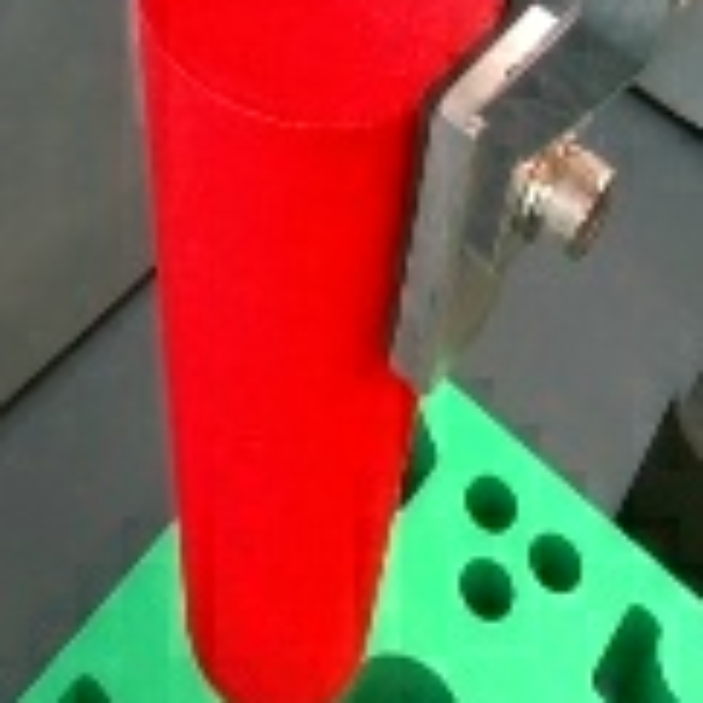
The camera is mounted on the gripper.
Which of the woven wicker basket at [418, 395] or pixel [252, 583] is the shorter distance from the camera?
Not in frame
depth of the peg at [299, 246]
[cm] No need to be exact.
Around 13 cm
